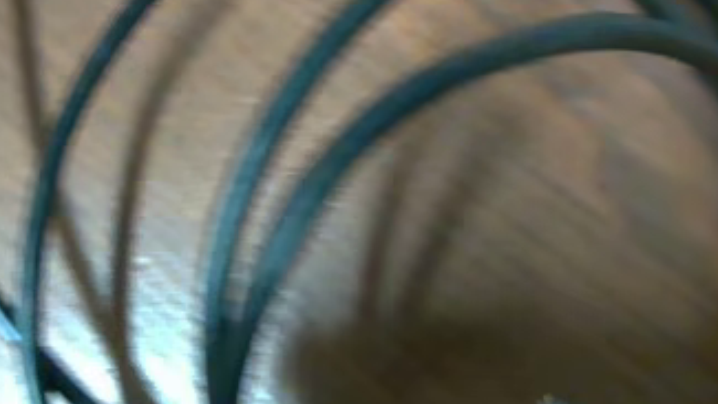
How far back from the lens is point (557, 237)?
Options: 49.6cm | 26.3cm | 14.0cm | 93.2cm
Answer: 14.0cm
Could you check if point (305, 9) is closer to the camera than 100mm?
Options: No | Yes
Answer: No
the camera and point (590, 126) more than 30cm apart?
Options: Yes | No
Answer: No
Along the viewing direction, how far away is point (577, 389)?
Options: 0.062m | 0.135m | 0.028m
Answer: 0.135m
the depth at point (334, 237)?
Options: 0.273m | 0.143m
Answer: 0.143m
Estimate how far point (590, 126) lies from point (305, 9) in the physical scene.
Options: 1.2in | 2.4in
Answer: 2.4in
